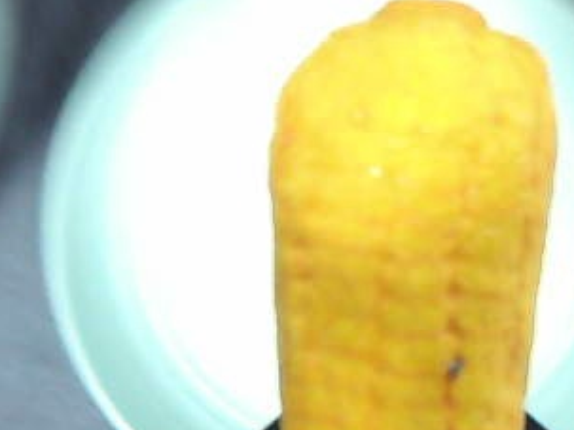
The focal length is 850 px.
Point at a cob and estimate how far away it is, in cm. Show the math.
Location: (412, 364)
Opposite edges: (279, 360), (529, 360)
Apparent size = 529 - 279 = 250 px
True size ≈ 2.9 cm
Depth = focal length × true size / apparent size = 850 × 2.9 / 250 = 9.9 cm
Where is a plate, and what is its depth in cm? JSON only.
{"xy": [107, 233], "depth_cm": 28.0}
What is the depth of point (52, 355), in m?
0.303
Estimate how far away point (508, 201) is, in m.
0.092
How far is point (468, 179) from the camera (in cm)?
9.0
